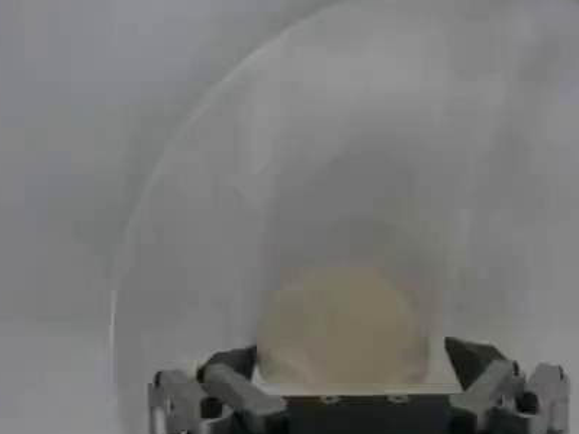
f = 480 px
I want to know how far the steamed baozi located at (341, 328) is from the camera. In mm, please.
Looks like 204 mm.
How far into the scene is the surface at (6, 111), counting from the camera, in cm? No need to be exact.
Depth: 22 cm.
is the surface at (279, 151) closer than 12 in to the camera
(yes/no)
Yes.
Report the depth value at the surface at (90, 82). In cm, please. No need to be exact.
Approximately 22 cm.
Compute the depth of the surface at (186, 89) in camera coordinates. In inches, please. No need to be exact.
Somewhere near 9 in.
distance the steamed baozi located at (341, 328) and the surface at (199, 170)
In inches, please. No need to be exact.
~4 in
